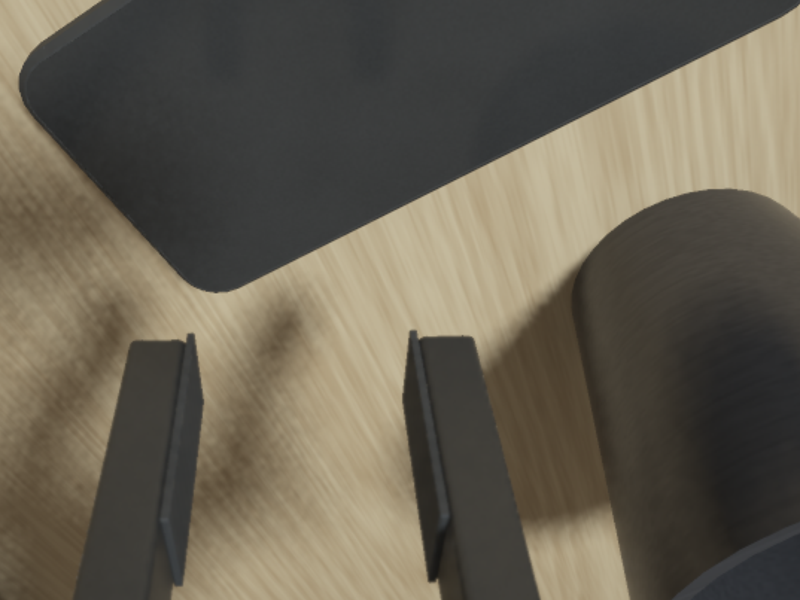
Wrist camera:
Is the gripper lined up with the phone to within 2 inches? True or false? True
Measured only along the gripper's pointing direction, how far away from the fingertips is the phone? 2.4 inches
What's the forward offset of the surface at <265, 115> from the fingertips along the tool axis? 2.4 inches
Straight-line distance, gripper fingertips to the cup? 2.9 inches
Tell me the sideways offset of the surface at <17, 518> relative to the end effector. 3.8 inches to the left
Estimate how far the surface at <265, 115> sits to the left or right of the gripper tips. 0.3 inches to the left
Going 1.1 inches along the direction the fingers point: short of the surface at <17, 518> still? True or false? True
